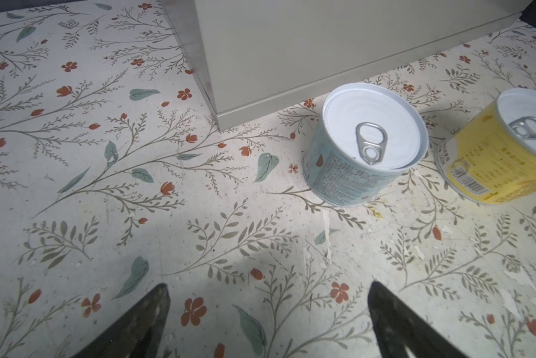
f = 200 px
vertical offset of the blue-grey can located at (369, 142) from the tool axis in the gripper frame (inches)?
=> Move 1.9 inches up.
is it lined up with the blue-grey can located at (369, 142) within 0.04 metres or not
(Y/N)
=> N.
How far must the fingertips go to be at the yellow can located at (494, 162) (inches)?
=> Something like 8.0 inches.
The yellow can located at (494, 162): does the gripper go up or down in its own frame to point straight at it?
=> Go up.
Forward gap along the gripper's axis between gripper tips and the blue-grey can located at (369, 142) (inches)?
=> The blue-grey can located at (369, 142): 2.8 inches.
